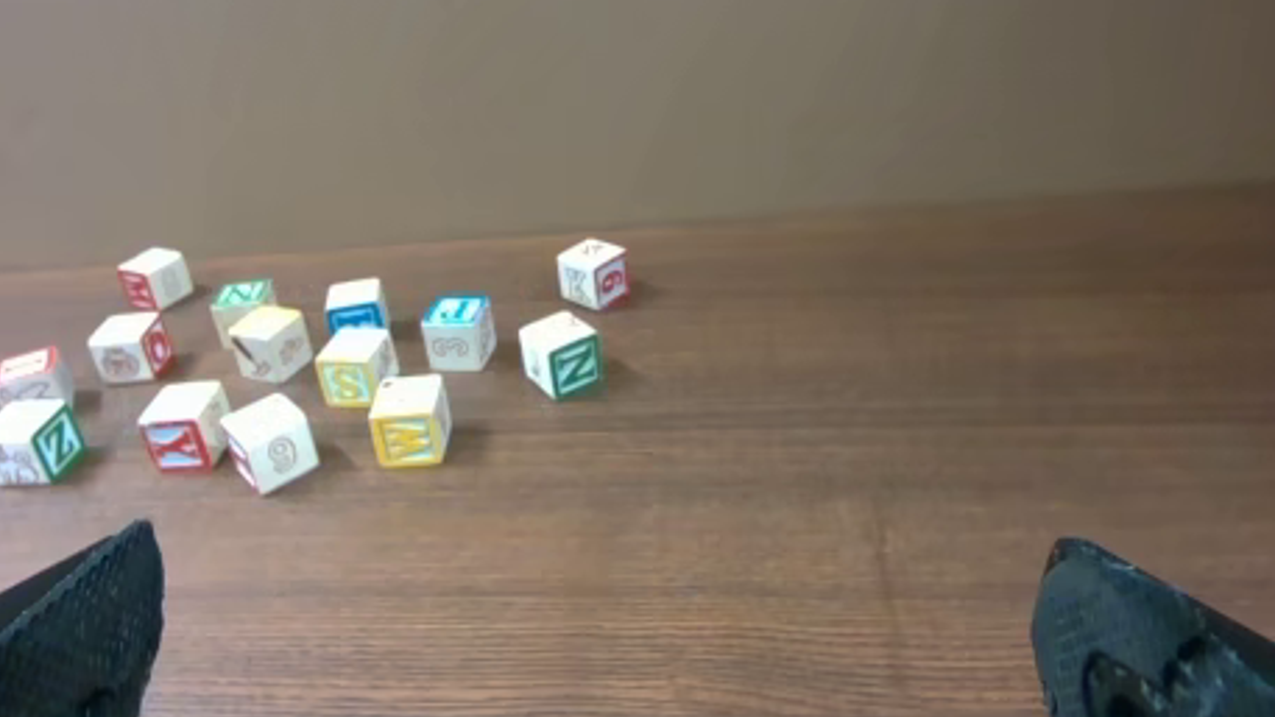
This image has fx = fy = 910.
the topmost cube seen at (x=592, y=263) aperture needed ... 4.1 centimetres
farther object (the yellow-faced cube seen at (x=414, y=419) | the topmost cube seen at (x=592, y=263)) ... the topmost cube
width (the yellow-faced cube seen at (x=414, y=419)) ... 3.6 centimetres
